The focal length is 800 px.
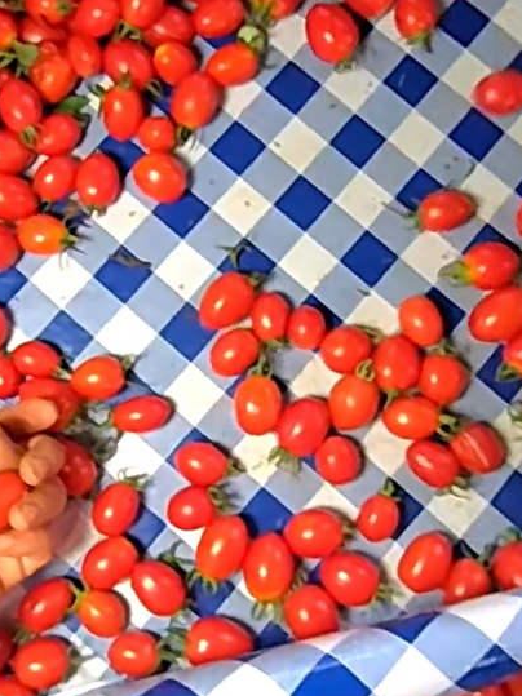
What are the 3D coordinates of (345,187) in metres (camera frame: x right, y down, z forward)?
(0.048, -0.092, 0.464)

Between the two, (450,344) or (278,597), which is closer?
(278,597)

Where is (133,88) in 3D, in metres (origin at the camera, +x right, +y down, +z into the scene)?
(-0.071, -0.144, 0.436)

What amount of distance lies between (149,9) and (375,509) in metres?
0.297

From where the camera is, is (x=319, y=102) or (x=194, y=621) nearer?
(x=194, y=621)

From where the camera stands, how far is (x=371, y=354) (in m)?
0.438

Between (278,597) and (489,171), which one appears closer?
(278,597)

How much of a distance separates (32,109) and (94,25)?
5.7 centimetres

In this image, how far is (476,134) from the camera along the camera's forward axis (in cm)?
47.6

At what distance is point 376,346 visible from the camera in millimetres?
439

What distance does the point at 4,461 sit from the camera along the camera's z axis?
14.40 inches

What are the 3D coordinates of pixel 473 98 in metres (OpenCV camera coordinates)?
(0.121, -0.144, 0.468)

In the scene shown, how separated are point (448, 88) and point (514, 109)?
3.9 centimetres

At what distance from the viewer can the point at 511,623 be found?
1.160ft

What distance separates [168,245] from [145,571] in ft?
0.582

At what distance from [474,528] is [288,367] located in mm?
133

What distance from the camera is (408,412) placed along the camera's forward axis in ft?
1.444

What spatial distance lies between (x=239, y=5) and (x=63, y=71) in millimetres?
109

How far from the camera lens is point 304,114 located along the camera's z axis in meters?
0.466

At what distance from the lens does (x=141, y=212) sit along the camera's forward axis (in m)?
0.452

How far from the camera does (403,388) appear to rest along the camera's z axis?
438 mm
